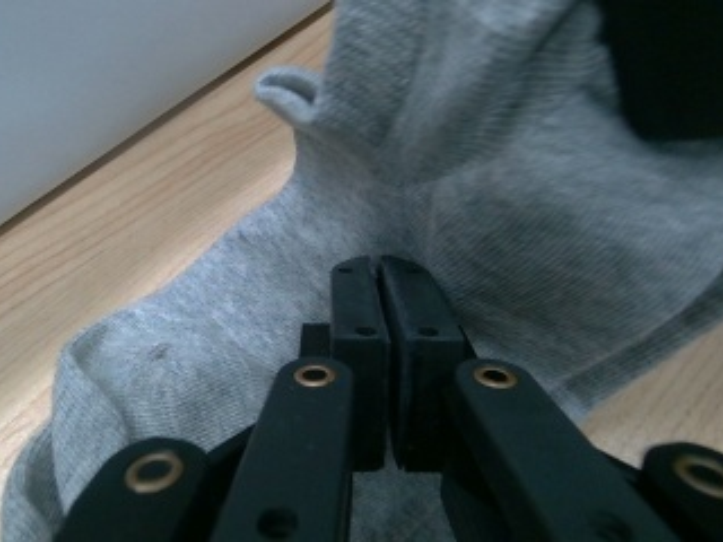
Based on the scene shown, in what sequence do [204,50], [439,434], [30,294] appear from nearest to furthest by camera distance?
1. [439,434]
2. [30,294]
3. [204,50]

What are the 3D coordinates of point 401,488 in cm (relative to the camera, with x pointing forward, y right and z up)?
(8.6, 0.7, -3.8)

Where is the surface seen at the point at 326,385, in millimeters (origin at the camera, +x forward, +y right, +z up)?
(67, -5, -16)

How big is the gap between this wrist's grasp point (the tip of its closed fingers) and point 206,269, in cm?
4.0

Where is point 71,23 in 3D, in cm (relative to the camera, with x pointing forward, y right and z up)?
(11.1, -6.9, 5.9)

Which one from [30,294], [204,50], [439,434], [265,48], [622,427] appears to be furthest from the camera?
[265,48]

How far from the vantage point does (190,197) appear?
13.8 cm

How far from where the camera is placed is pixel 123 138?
0.14 metres

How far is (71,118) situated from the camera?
125mm

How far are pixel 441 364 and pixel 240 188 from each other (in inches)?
3.54

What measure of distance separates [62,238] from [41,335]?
0.097 ft

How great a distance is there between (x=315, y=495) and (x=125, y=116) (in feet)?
0.42

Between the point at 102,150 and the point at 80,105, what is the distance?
0.66 inches

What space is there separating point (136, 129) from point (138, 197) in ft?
0.08

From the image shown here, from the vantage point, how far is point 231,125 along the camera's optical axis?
15.3 cm

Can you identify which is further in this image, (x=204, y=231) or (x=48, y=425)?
(x=204, y=231)

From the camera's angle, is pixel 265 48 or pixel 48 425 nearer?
pixel 48 425

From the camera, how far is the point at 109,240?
0.428ft

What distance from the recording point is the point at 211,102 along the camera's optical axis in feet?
0.52

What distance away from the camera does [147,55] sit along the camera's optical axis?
13.2 centimetres

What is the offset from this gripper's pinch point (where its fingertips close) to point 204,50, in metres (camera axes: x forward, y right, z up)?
(0.032, -0.050, 0.075)

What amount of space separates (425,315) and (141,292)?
2.93 inches

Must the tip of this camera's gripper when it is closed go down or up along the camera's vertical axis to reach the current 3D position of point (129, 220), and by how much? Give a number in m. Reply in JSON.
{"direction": "up", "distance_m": 0.022}

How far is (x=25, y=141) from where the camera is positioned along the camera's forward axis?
119mm

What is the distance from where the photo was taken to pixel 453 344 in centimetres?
7.2

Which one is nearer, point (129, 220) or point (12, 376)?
point (12, 376)

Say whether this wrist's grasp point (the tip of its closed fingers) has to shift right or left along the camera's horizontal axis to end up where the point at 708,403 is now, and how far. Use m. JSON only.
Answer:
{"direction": "right", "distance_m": 0.071}
